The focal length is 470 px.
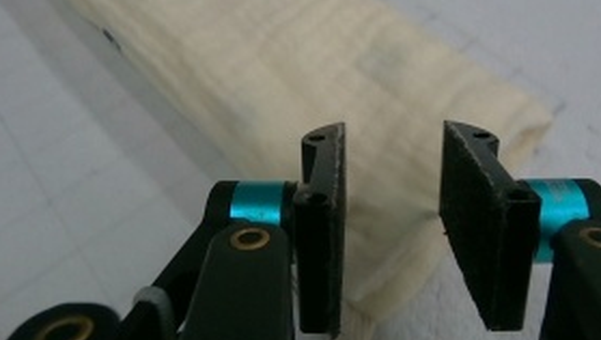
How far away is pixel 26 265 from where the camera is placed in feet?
0.434

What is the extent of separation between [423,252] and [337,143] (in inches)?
1.35

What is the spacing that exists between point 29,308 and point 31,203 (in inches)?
1.23

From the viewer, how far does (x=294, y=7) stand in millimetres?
154

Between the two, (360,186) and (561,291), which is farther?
(360,186)

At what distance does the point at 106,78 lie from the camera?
0.166m

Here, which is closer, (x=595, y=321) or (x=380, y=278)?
(x=595, y=321)

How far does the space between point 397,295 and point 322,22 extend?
0.087 metres

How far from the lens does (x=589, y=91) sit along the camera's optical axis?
0.150 metres

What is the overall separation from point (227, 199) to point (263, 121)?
0.049 metres

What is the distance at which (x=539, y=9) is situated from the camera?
17.2 cm

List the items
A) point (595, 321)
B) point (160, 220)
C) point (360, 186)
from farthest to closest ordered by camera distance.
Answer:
1. point (160, 220)
2. point (360, 186)
3. point (595, 321)

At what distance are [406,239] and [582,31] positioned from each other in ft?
0.406

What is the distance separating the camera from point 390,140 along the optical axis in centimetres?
12.0

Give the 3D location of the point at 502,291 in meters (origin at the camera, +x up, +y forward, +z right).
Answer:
(-0.019, 0.072, 0.032)

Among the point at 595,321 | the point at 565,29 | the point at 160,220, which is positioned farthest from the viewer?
the point at 565,29

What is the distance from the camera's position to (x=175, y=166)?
145 millimetres

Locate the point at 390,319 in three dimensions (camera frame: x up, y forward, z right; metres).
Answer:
(-0.037, 0.117, 0.023)

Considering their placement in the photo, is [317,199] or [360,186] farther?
[360,186]

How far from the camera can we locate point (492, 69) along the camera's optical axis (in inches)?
6.20

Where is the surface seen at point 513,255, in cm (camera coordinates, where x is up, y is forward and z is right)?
(-1.3, 7.0, 3.3)

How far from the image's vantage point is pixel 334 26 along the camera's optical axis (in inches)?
5.78

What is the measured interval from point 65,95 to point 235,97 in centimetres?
6.7
